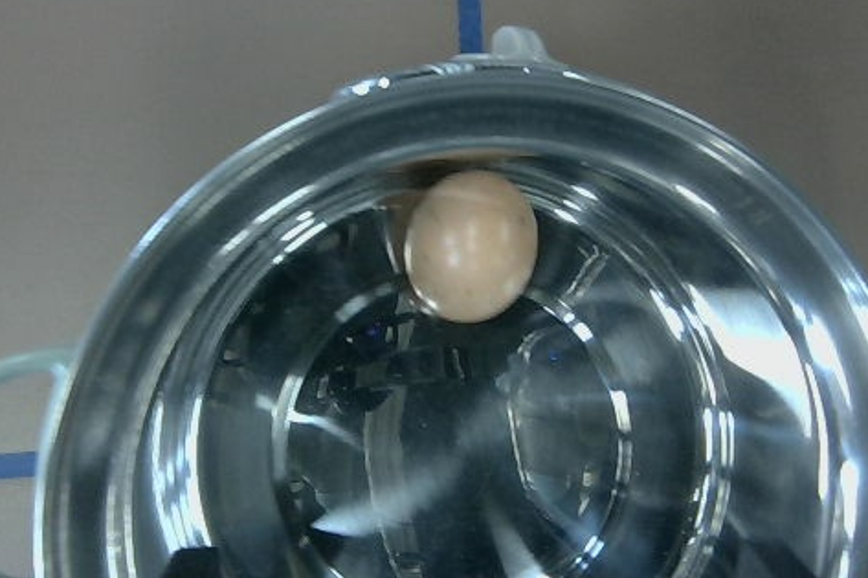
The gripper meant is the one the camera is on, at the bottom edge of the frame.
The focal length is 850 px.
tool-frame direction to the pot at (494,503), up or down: Down.
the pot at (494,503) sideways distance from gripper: Right by 2.0 cm.
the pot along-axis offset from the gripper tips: 15.4 cm.
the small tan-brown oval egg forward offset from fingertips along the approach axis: 12.5 cm.
